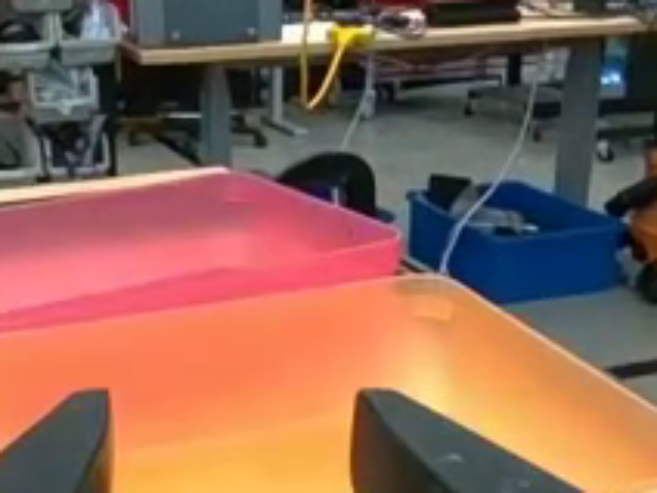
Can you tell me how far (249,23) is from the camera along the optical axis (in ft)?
7.824

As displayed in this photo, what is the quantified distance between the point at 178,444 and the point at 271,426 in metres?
0.047

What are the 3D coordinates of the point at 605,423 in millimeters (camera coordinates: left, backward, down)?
(-103, -407, 67)

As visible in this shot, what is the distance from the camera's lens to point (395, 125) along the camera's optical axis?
434.5 cm

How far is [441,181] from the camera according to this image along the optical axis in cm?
326.7

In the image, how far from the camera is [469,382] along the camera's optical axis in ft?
1.575

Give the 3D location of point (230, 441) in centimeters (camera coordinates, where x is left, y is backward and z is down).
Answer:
(4.7, -47.5, 9.2)

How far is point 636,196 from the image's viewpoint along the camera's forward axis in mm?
2967

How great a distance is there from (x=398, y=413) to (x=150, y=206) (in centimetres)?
59.0

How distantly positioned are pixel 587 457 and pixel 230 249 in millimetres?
343

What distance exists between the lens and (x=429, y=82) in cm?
485.4

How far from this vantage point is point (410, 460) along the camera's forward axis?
9.1cm

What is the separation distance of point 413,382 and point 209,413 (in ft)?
0.339

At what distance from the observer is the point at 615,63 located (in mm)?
3894

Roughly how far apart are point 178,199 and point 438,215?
2393 millimetres

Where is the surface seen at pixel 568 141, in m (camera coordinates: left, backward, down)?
(-0.714, -3.272, -0.323)

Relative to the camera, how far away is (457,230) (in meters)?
2.939

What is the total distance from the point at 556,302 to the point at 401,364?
8.071 feet
